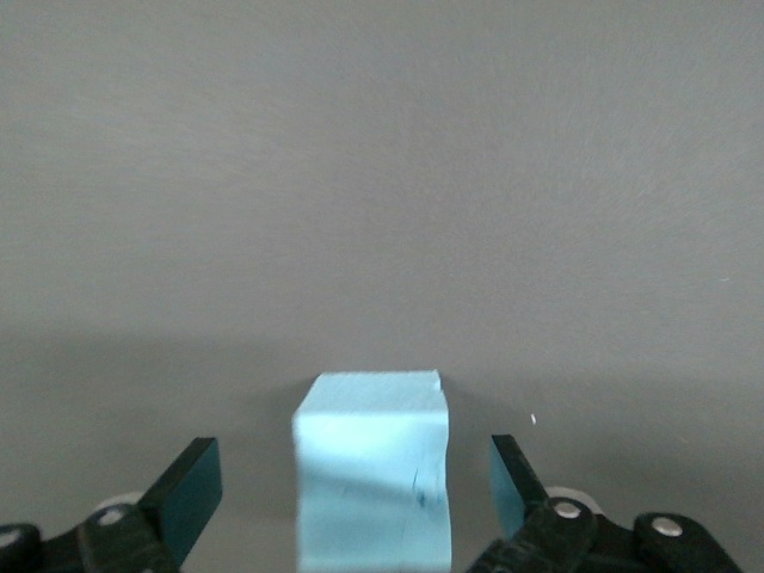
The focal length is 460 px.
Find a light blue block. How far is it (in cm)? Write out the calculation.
Pixel: (370, 430)
Endpoints: (298, 474), (444, 471)
Span in the image = √((444 - 298)² + (474 - 471)²) = 146 px
Physical span ≈ 5.7 cm
Depth = focal length · physical span / span in the image = 460 · 5.7 / 146 = 18.0 cm
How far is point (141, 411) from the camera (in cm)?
24.2
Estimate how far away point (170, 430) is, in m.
0.243
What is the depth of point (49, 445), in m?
0.245
